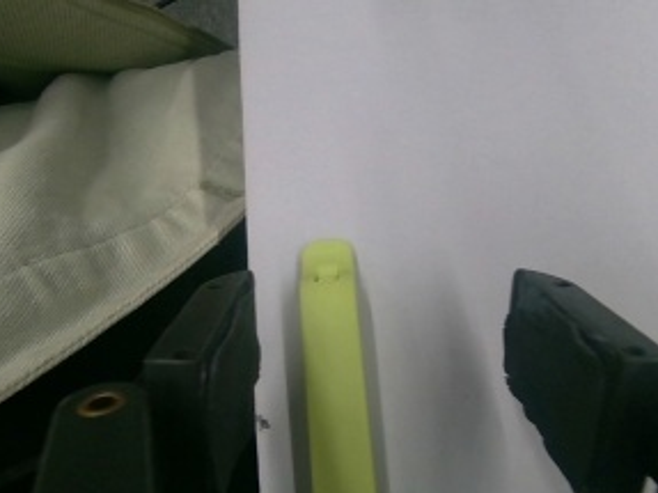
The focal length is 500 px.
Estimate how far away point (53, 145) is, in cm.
18.1
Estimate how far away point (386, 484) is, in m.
0.111
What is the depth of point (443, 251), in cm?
12.7
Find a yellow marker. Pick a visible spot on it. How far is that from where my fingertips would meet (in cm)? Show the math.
Where the fingertips would meet: at (377, 304), depth ~ 11.2 cm
Yellow marker: at (345, 478), depth ~ 10.6 cm
Ahead = object depth - fingertip depth = 10.6 - 11.2 = -0.6 cm
Right of the fingertips ~ -0.7 cm
Down from the fingertips ~ 3.7 cm
Straight-line distance = sqrt(ahead**2 + right**2 + down**2) = sqrt((-0.6)**2 + (-0.7)**2 + 3.7**2) = 3.8 cm
